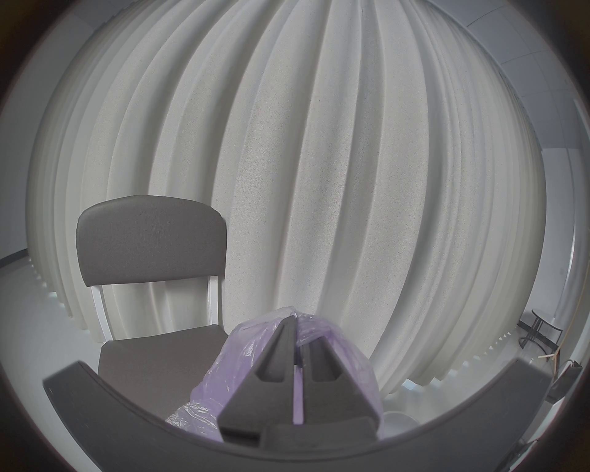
The spot at pixel (376, 309) — depth?
37.7 centimeters
What is the Euclidean distance between the spot at pixel (254, 176) and the spot at pixel (395, 181)?
35.4 centimeters
How far from the camera would you say the spot at pixel (395, 181) is?
35.2 centimeters
